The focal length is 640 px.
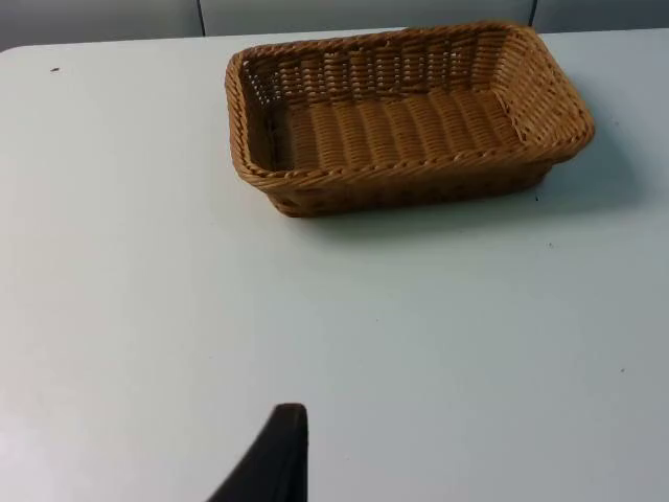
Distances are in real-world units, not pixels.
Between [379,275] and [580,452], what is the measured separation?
19.1 centimetres

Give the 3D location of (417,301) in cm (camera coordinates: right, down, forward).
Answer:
(6.1, 3.0, 49.3)

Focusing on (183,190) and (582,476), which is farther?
(183,190)

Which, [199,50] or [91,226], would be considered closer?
[91,226]

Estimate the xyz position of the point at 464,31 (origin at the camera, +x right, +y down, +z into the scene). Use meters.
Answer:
(0.122, -0.224, 0.627)

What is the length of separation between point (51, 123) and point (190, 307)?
0.291 metres

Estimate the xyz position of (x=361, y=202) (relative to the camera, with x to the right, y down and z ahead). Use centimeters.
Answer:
(1.9, -5.1, 54.2)

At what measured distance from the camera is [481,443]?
0.417 metres

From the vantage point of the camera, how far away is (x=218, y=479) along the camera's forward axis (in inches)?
15.86

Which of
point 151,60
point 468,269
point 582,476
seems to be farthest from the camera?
point 151,60

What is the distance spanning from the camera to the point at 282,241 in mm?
537

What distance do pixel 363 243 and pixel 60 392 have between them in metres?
0.253

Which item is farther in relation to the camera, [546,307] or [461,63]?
[461,63]

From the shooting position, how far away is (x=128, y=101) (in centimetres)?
67.1

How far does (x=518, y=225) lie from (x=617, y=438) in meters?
0.196

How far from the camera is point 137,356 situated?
46.3 centimetres

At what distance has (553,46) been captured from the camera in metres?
0.737

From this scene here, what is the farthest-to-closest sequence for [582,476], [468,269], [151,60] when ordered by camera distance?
[151,60] > [468,269] > [582,476]

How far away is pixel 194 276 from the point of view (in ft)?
1.679

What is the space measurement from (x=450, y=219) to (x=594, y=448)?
0.718ft

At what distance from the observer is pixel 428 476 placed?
403 mm

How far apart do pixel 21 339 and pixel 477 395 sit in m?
0.330

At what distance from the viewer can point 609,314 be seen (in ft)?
1.588
